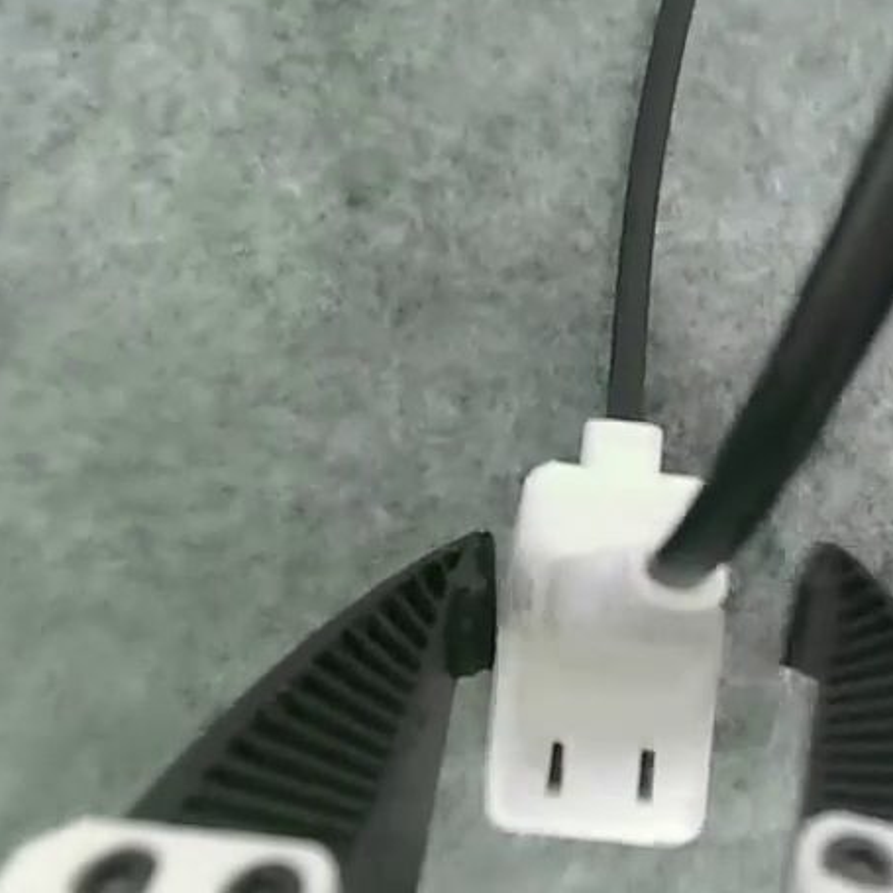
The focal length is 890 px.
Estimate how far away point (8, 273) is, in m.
0.144
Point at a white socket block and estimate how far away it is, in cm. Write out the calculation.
Position in the image: (609, 656)
Edge pixels: (592, 839), (629, 422)
Size in pixels = √((629 - 592)² + (839 - 422)²) = 419 px
True size ≈ 5.8 cm
Distance = focal length × true size / size in pixels = 890 × 5.8 / 419 = 12.3 cm
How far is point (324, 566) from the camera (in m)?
0.143
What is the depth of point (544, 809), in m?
0.121
